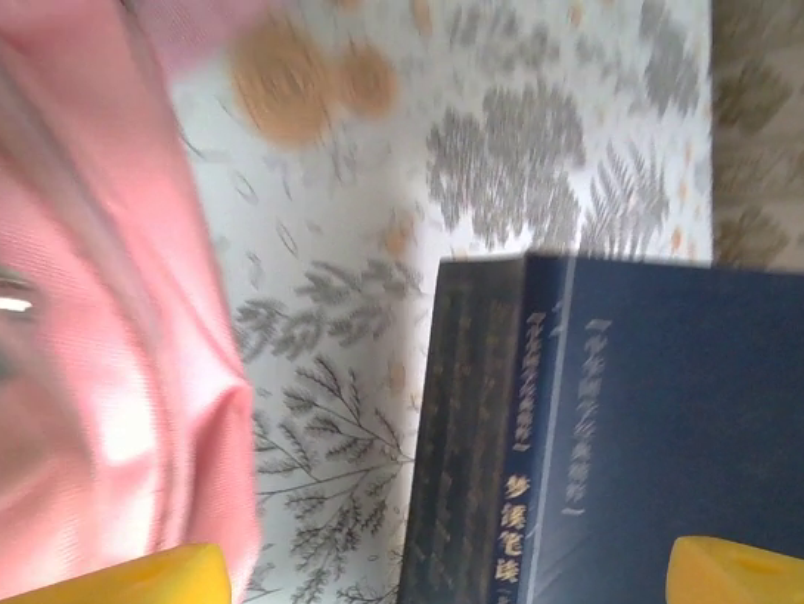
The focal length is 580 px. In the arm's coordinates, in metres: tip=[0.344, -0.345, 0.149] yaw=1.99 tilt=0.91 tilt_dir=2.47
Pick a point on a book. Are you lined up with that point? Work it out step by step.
Book: pixel (617, 409)
Spot straight below the gripper: (131, 447)
Error right in the picture ~ 0.068 m
Error up in the picture ~ 0.016 m
Picture right, in the arm's axes = (cos(yaw), sin(yaw)) = (cos(1.99), sin(1.99)) = (-0.407, 0.913)
Picture up, in the arm's axes = (-sin(yaw), cos(yaw)) = (-0.913, -0.407)
Move = error right * picture right + error up * picture up = 0.068 * (-0.407, 0.913) + 0.016 * (-0.913, -0.407) = (-0.042, 0.056) m
New position = tip + move = (0.344, -0.345) + (-0.042, 0.056) = (0.302, -0.289) m
Distance to move = sqrt((-0.042)**2 + 0.056**2) = 0.070 m
Lined up (within 0.02 m)? 0.070 >= 0.02, so no
